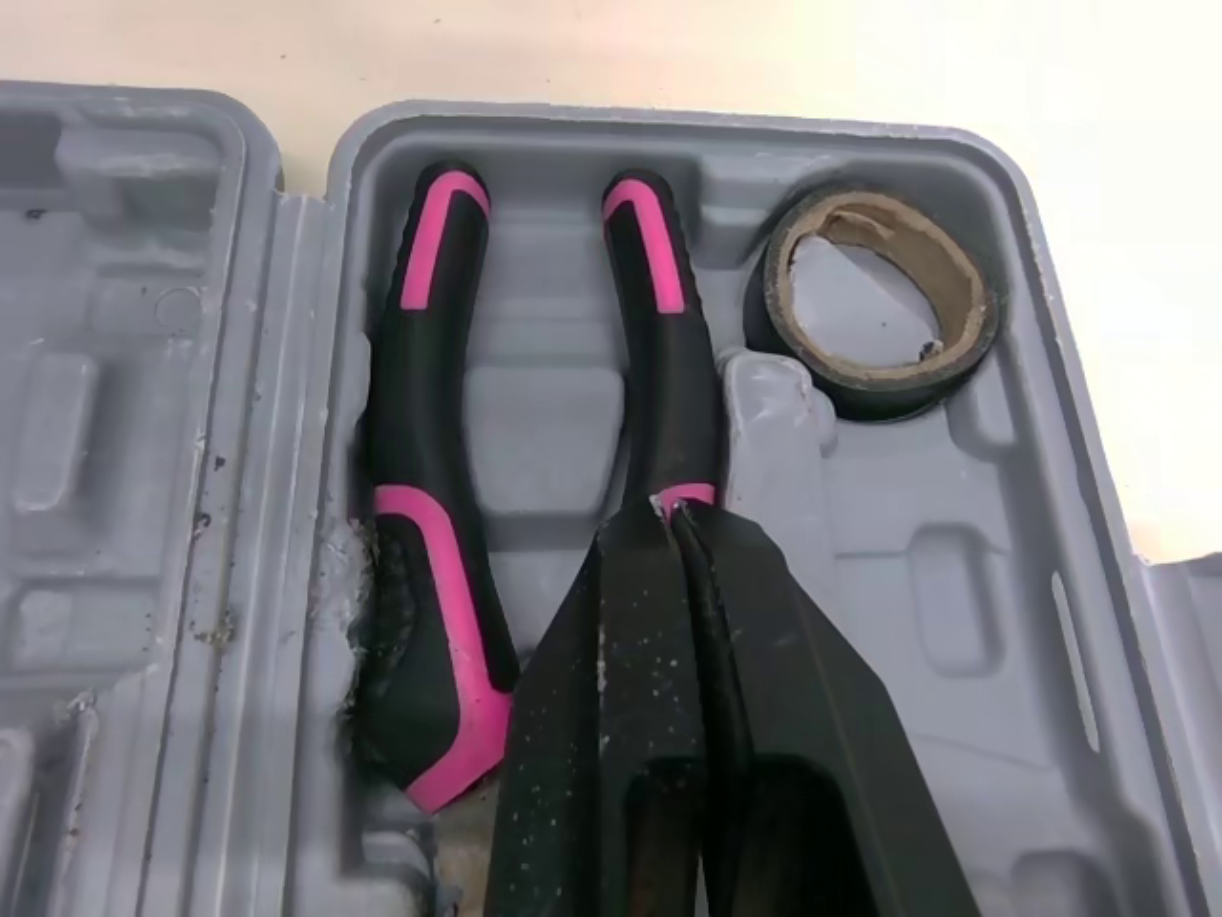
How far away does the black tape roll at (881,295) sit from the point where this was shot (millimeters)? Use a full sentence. From the viewpoint of this photo, the black tape roll at (881,295) is 132 mm away.
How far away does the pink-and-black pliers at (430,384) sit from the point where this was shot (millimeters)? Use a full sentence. From the viewpoint of this photo, the pink-and-black pliers at (430,384) is 109 mm away.
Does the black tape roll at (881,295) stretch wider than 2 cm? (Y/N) Y.
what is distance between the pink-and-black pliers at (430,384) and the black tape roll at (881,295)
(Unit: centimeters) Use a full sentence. The distance separating the pink-and-black pliers at (430,384) and the black tape roll at (881,295) is roughly 8.0 cm.
